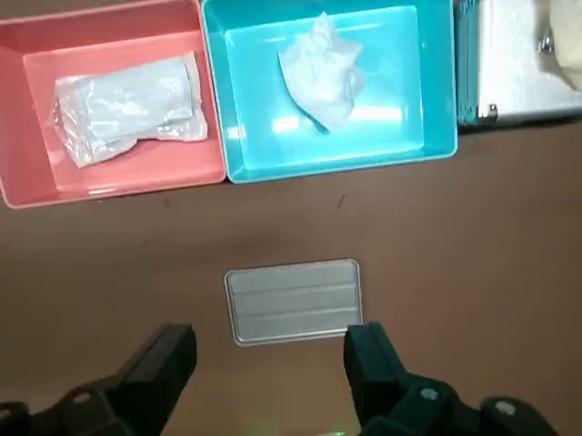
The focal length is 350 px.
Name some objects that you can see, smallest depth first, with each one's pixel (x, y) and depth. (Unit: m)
silver metal box: [506, 75], 0.411 m
clear plastic package: [96, 118], 0.535 m
crumpled white tissue: [321, 75], 0.543 m
pink plastic tray: [35, 168], 0.548 m
blue plastic tray: [405, 112], 0.564 m

